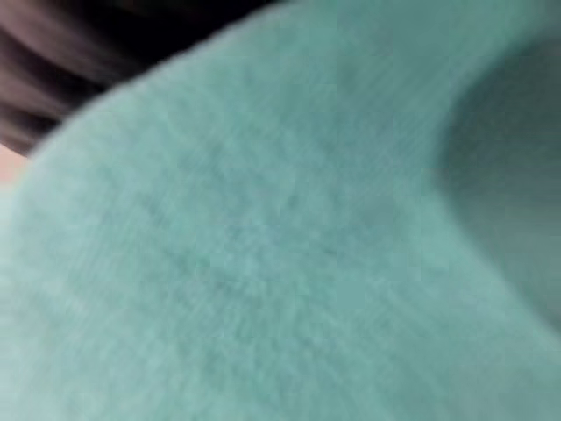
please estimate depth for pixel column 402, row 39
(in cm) I'd estimate 3 cm.
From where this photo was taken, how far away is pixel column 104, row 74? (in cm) It's about 8 cm away.
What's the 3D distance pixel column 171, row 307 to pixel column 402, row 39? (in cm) It's about 5 cm.
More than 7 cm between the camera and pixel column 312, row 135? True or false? false
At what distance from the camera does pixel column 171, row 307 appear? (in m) About 0.03 m.
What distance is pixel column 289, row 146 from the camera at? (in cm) Maybe 4 cm.
